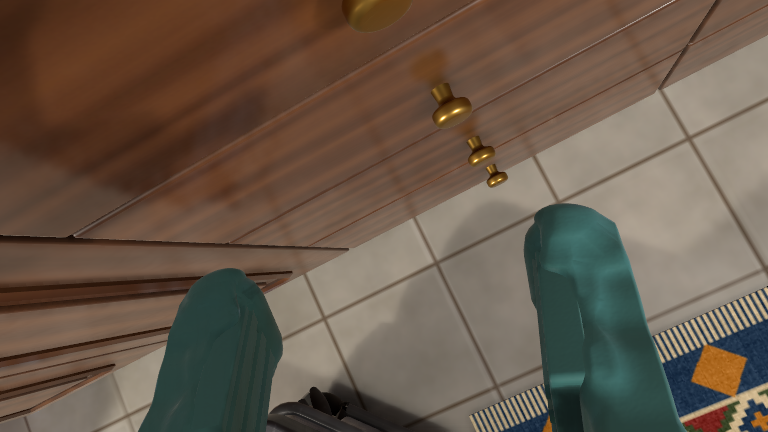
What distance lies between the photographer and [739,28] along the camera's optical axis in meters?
0.640

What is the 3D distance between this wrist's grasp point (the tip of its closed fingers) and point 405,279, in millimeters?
827

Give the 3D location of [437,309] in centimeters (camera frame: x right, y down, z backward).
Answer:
(8.0, 14.0, -92.9)

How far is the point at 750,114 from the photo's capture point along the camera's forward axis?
2.744 ft

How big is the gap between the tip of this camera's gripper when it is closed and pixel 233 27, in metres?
0.149

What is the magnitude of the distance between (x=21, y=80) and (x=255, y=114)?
0.392ft

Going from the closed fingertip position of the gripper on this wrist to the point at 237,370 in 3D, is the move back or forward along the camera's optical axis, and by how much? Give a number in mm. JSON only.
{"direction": "back", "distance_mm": 20}

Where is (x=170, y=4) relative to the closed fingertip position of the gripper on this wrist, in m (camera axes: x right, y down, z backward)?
(-0.072, -0.083, -0.079)

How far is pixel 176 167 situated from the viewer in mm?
328

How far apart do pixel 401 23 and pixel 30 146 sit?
0.166 m

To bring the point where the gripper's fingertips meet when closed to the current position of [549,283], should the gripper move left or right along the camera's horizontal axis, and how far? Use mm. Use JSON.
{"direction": "right", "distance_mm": 24}

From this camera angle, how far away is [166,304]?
0.626m

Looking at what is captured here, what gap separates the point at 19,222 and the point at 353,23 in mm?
202

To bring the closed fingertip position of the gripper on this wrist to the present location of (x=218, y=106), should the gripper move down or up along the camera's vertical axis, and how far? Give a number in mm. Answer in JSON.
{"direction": "up", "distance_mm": 64}

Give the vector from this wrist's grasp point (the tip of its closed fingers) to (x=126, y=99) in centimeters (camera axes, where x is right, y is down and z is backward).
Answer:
(-10.4, -6.0, -12.1)

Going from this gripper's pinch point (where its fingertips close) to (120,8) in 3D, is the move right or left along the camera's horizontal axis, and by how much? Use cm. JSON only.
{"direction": "left", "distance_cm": 8.5}

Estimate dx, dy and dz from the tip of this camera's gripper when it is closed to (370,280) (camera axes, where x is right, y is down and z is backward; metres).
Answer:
(-0.023, 0.086, -0.836)

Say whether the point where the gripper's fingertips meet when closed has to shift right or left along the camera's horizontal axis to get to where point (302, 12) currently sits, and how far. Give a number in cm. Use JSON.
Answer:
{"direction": "left", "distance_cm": 3.4}

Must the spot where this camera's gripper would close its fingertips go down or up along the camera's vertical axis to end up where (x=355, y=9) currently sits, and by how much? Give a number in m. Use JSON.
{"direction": "up", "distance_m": 0.085}

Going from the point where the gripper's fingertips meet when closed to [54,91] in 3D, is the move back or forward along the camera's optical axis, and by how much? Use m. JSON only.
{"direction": "forward", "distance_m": 0.095}
